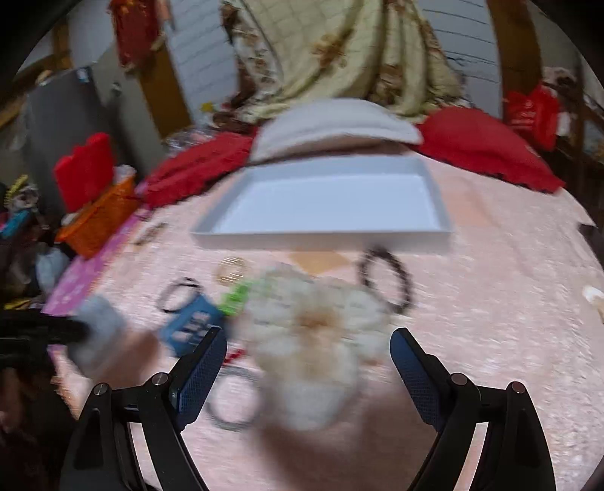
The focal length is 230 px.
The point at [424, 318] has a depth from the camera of 178 millimetres.
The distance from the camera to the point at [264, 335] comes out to 160 millimetres.
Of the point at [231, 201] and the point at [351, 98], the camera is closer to the point at [231, 201].
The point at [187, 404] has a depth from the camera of 66 millimetres.
